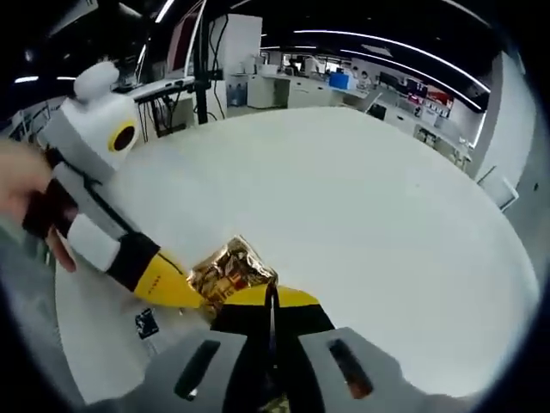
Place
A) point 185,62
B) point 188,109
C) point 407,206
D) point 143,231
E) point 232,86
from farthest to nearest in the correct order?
point 232,86 > point 188,109 > point 185,62 > point 407,206 > point 143,231

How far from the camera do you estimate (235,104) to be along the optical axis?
10.931 feet

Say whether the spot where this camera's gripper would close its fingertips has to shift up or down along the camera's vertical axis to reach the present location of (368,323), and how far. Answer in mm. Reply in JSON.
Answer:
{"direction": "down", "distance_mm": 42}

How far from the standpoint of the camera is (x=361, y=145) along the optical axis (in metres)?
0.386

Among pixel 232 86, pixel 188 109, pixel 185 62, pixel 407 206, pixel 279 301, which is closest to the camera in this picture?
pixel 279 301

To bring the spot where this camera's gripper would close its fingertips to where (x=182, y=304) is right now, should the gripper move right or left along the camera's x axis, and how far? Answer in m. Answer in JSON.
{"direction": "left", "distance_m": 0.069}

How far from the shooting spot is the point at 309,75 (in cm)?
331.4

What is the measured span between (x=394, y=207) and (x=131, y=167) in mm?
457

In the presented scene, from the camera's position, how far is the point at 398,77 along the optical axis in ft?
9.600

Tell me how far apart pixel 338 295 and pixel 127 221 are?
0.248m

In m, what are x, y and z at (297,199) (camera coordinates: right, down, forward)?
(0.031, -0.009, 0.222)

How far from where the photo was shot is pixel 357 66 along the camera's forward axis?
361.3 centimetres

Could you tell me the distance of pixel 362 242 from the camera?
17.7 centimetres

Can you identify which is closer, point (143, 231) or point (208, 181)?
point (143, 231)

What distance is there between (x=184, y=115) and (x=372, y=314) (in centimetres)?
222.7

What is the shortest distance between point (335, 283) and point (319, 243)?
4.6 cm

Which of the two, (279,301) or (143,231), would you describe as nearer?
(279,301)

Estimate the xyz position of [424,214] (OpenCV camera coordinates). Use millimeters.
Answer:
(249, 14, 218)

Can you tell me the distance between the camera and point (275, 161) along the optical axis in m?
0.288

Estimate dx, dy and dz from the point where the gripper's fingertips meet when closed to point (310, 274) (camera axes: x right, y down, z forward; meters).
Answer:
(0.022, 0.005, 0.020)

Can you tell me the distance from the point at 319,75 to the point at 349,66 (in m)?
1.720

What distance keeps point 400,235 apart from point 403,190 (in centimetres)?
12.4

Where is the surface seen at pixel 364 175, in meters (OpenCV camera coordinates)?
(0.160, -0.054, 0.283)

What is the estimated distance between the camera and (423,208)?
22.8 centimetres

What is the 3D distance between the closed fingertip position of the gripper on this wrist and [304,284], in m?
0.023

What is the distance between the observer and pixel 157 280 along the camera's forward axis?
8.2 centimetres

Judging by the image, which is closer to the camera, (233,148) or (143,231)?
(143,231)
